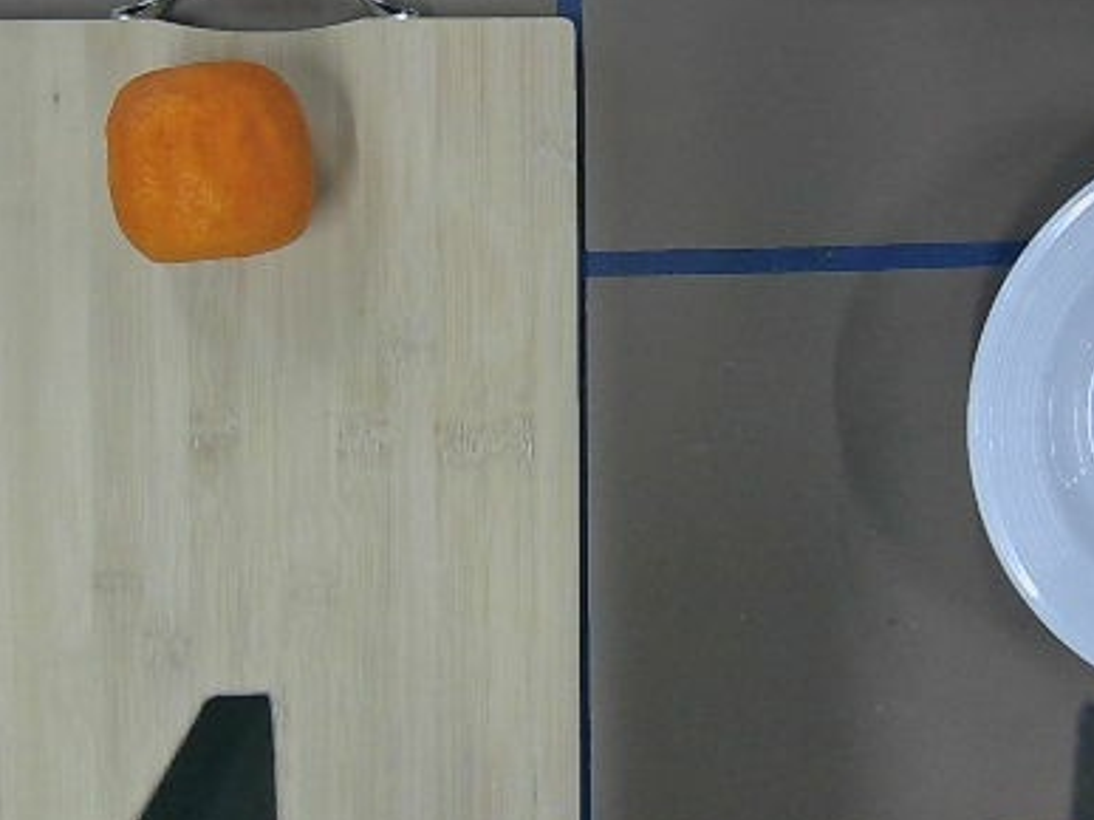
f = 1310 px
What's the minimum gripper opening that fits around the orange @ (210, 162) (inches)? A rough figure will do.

3 in

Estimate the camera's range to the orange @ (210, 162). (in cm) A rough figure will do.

43 cm

